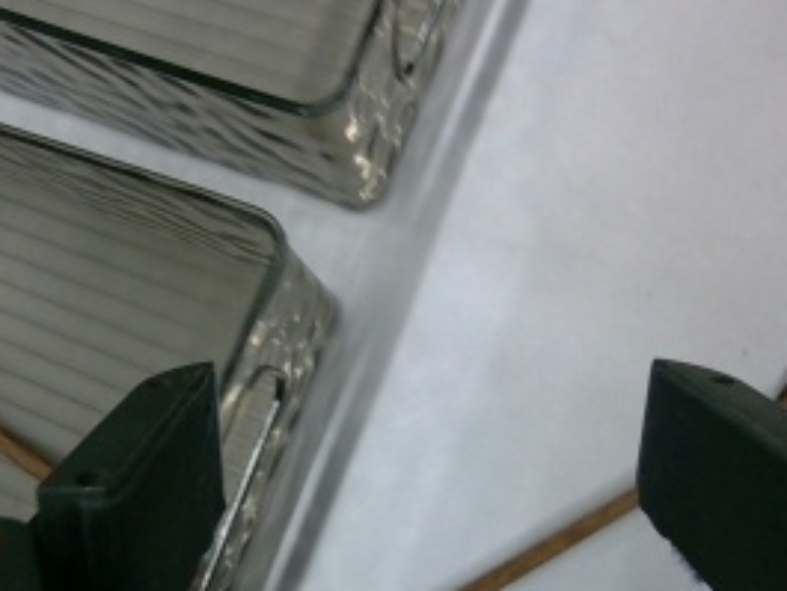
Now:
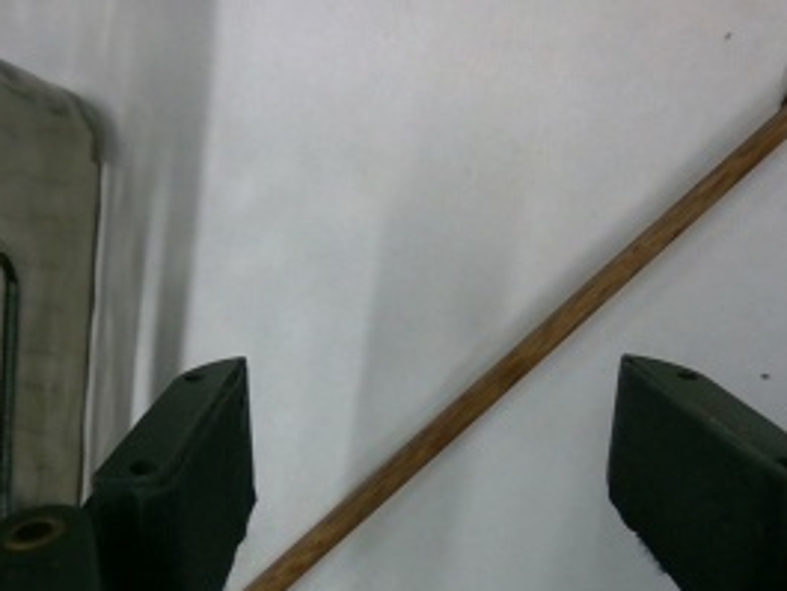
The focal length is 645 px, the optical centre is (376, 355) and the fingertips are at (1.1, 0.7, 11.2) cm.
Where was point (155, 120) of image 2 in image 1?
[370, 316]
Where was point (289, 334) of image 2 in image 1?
[424, 473]
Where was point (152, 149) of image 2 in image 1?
[363, 333]
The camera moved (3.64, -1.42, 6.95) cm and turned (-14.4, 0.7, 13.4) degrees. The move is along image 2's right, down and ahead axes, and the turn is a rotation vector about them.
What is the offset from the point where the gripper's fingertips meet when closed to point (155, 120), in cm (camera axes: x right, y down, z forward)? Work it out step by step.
Match in image 1: (370, 316)
Lens distortion: small
With the camera's turn undone = (370, 316) rotated by (14.4, -0.7, -13.4) degrees = (333, 152)
Parallax in x = 333 − 155 = 178 px
Pixels from centre = 333 − 376 = -43 px
Depth = (focal length × move right − pixels from centre × move ahead) ÷ parallax = (645 × 3.64 − (-43) × 6.95) ÷ 178 = (2347.8 − (-298.85)) ÷ 178 = 2646.65 ÷ 178 = 14.9 cm
Right of the camera = (x − centre x) × depth ÷ focal length = (155 − 376) × 14.9 ÷ 645 = -5.1 cm
Down from the camera = (y − centre y) × depth ÷ focal length = (120 − 355) × 14.9 ÷ 645 = -5.4 cm
From the fingertips = (right, down, depth) − fingertips = (-5.1, -5.4, 14.9) − (1.1, 0.7, 11.2) = (-6.2, -6.1, 3.7) cm
Would closing now pinch that exact spot? no
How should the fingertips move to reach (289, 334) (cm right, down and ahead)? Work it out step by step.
Match in image 1: (424, 473)
Lens distortion: small
With the camera's turn undone = (424, 473) rotated by (14.4, -0.7, -13.4) degrees = (422, 298)
Parallax in x = 422 − 289 = 133 px
Pixels from centre = 422 − 376 = 46 px
Depth = (focal length × move right − pixels from centre × move ahead) ÷ parallax = (645 × 3.64 − 46 × 6.95) ÷ 133 = (2347.8 − 319.7) ÷ 133 = 2028.1 ÷ 133 = 15.2 cm
Right of the camera = (x − centre x) × depth ÷ focal length = (289 − 376) × 15.2 ÷ 645 = -2.1 cm
Down from the camera = (y − centre y) × depth ÷ focal length = (334 − 355) × 15.2 ÷ 645 = -0.5 cm
From the fingertips = (right, down, depth) − fingertips = (-2.1, -0.5, 15.2) − (1.1, 0.7, 11.2) = (-3.2, -1.2, 4.0) cm
Would closing now pinch that exact spot? no
